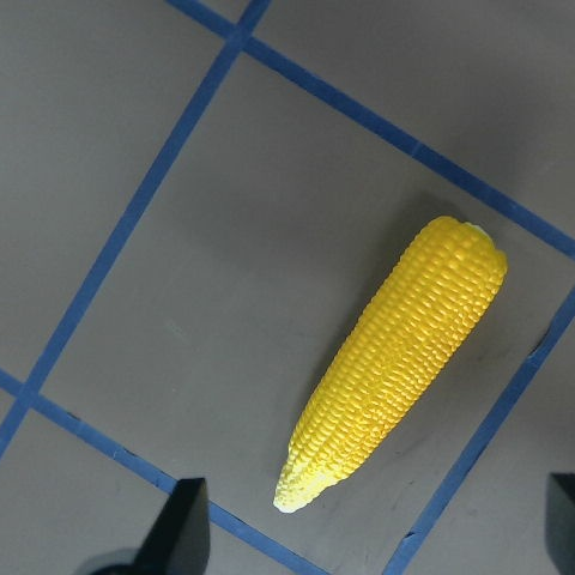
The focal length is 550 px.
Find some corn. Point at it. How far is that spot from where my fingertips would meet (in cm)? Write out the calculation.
Where the fingertips would meet: at (371, 488), depth ≈ 16.0 cm
Corn: at (443, 282), depth ≈ 26.8 cm
Forward = object depth − fingertip depth = 26.8 − 16.0 = 10.8 cm
Right of the fingertips ≈ 4.3 cm
Down from the fingertips ≈ -6.1 cm
Straight-line distance = √(forward² + right² + down²) = √(10.8² + 4.3² + (-6.1)²) = 13.1 cm
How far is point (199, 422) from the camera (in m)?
0.323
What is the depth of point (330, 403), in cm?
28.2
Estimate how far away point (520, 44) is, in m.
0.302
